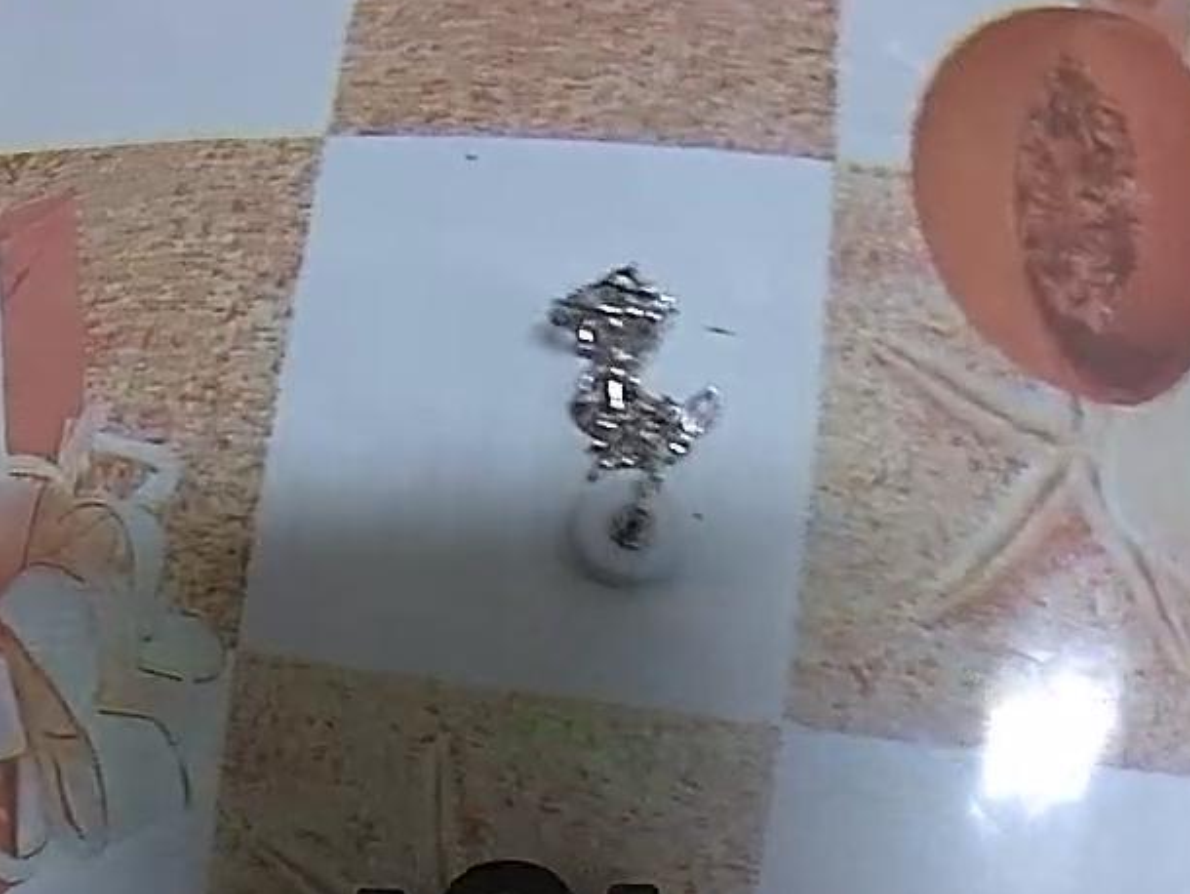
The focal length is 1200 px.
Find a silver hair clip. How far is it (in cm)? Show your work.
Pixel: (621, 313)
Opposite edges: (623, 266), (657, 576)
Apparent span = sqrt((657 - 623)**2 + (576 - 266)**2) = 312 px
Real span ~ 3.7 cm
Distance = focal length * real span / apparent span = 1200 * 3.7 / 312 = 14.2 cm
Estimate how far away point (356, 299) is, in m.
0.14
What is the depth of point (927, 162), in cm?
12.9
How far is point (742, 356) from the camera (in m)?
0.13
